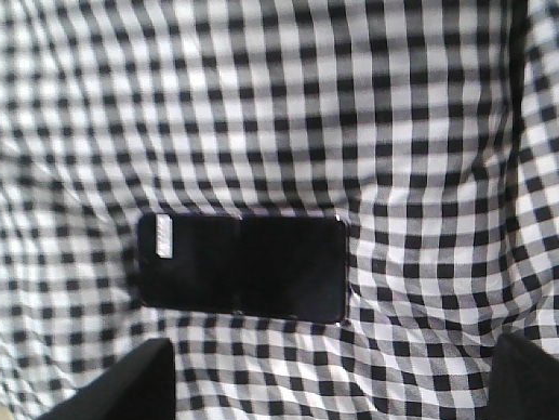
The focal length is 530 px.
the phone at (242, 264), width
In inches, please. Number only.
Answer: 2.7
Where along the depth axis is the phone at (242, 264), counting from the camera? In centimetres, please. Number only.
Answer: 38.7
